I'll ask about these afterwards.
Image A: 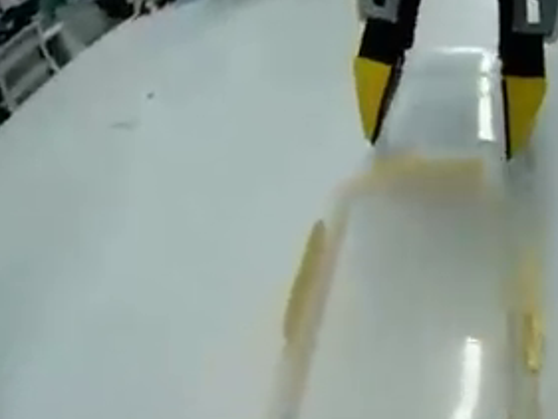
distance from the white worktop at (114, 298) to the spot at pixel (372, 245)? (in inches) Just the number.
6.7
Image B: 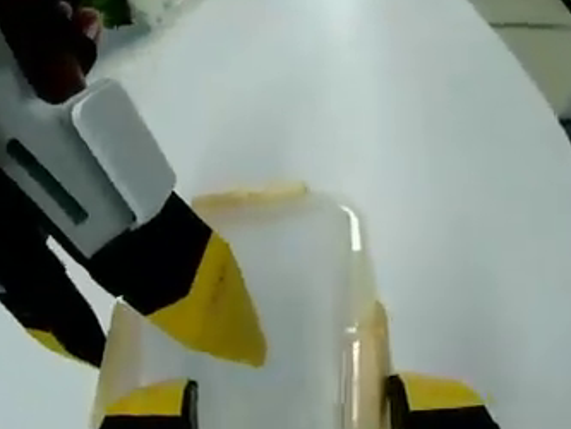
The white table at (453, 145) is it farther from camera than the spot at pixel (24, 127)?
yes
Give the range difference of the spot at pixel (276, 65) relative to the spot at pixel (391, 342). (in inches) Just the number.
7.2
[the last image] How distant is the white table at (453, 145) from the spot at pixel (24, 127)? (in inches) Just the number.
10.4
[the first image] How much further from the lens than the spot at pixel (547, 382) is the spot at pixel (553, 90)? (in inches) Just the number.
5.8
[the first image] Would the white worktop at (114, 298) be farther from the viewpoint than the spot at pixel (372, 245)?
yes
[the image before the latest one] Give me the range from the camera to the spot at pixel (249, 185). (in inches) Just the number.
11.6
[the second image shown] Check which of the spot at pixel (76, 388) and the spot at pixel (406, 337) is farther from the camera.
spot at pixel (76, 388)
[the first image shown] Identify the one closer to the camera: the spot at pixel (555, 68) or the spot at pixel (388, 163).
spot at pixel (388, 163)
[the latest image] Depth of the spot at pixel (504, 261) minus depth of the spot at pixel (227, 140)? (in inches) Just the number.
-5.0
